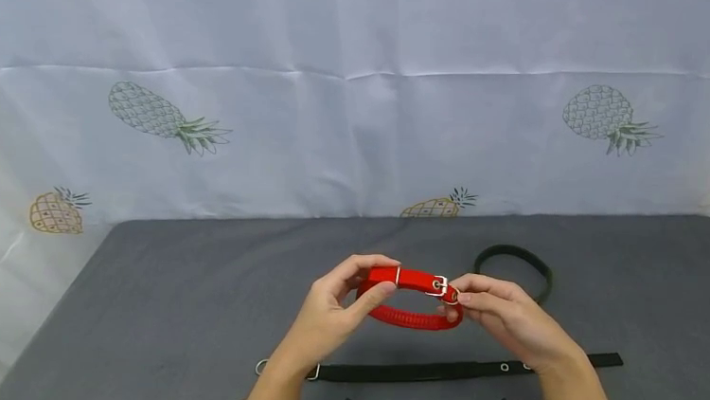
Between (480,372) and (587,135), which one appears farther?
(587,135)

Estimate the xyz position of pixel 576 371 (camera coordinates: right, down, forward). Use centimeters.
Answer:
(19.0, 16.3, 35.6)

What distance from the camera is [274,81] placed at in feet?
1.853

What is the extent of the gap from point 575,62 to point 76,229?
826 millimetres

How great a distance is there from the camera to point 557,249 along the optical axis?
63.6 cm

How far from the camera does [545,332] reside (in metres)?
0.365

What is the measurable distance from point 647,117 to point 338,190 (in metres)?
0.463

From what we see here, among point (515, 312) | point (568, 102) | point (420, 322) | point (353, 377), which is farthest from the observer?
point (568, 102)

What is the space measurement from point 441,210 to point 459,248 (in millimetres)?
83

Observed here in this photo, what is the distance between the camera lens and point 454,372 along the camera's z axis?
0.501 meters

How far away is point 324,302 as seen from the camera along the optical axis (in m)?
0.384

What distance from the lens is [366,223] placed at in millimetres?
726

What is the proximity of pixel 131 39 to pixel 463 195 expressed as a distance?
50.1 cm

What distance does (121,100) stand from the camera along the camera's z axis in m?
0.599

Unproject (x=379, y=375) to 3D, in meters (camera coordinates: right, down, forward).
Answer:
(0.029, 0.227, 0.508)

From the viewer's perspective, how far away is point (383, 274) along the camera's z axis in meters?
0.399

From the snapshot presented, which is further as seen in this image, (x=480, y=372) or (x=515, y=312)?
(x=480, y=372)

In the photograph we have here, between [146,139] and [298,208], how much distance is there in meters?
0.244

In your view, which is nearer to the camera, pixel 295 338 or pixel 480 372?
pixel 295 338

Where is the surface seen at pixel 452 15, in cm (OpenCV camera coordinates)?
(11.2, -23.3, 48.6)

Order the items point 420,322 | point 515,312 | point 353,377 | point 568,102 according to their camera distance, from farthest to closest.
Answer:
point 568,102, point 353,377, point 420,322, point 515,312

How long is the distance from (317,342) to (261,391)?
6.2 cm

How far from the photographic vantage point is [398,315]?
1.505 feet
